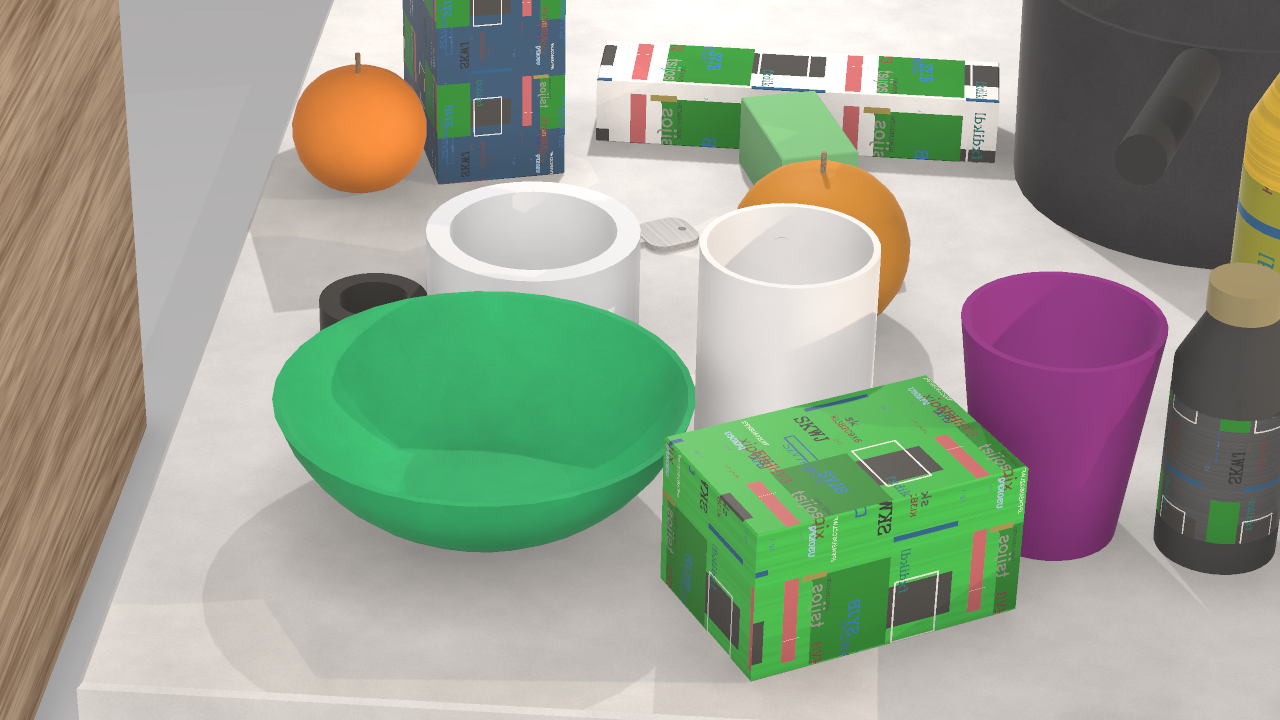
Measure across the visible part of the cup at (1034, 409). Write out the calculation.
Actual size ~ 7.2 cm
Edge pixels: (966, 391), (1139, 438)
Size in the image = sqrt((1139 - 966)**2 + (438 - 391)**2) = 179 px
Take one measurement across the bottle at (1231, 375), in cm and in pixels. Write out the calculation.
Actual size ~ 12.9 cm
Edge pixels: (1211, 573), (1244, 263)
Size in the image = sqrt((1244 - 1211)**2 + (573 - 263)**2) = 312 px
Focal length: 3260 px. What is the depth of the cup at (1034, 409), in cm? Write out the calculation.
Depth = focal length * actual size / size in the image = 3260 * 7.2 / 179 = 131.1 cm
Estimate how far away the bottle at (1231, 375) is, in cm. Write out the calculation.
Depth = focal length * actual size / size in the image = 3260 * 12.9 / 312 = 134.8 cm
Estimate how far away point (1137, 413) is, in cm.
130.3
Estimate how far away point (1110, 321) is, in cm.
134.1
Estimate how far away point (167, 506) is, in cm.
135.5
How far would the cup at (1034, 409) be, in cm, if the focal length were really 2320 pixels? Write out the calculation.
Depth = focal length * actual size / size in the image = 2320 * 7.2 / 179 = 93.3 cm
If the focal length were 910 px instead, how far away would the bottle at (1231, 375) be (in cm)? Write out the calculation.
Depth = focal length * actual size / size in the image = 910 * 12.9 / 312 = 37.6 cm
